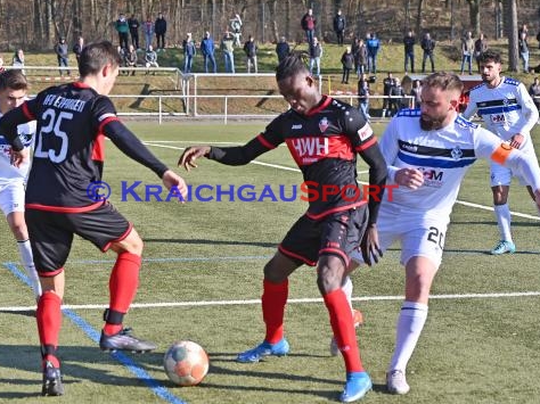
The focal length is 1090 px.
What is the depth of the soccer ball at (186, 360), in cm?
655.5
